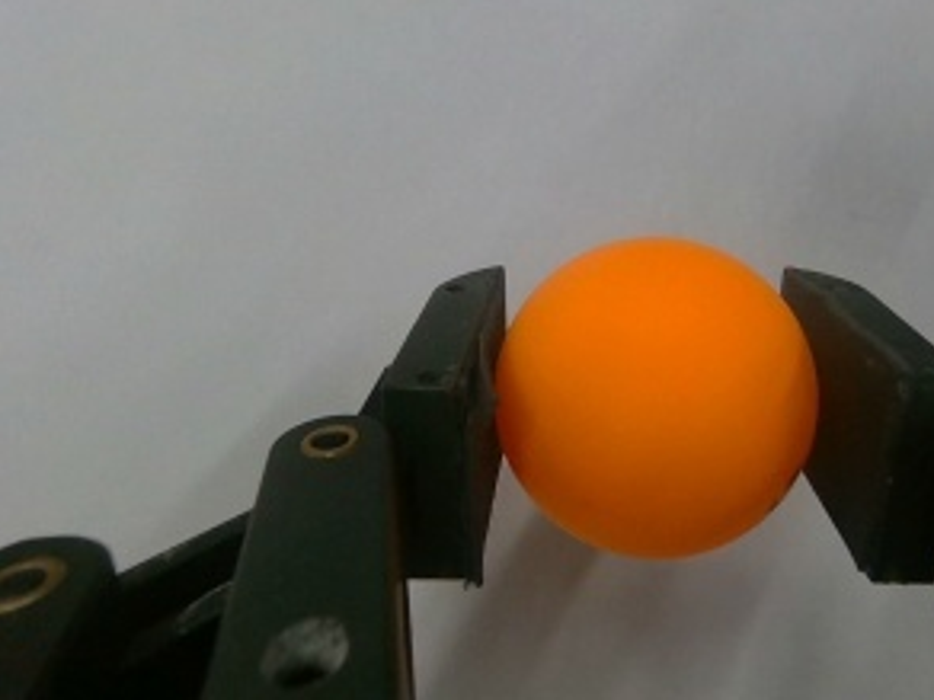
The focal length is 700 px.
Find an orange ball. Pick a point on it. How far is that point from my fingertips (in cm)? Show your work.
Where the fingertips would meet: pixel (634, 329), depth ≈ 11.2 cm
Orange ball: pixel (654, 362), depth ≈ 7.6 cm
Forward = object depth − fingertip depth = 7.6 − 11.2 = -3.6 cm
Right of the fingertips ≈ -0.1 cm
Down from the fingertips ≈ 0.3 cm
Distance = √(forward² + right² + down²) = √((-3.6)² + (-0.1)² + 0.3²) = 3.6 cm
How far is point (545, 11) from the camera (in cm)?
19.9
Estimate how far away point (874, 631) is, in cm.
12.0
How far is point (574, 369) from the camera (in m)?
0.079
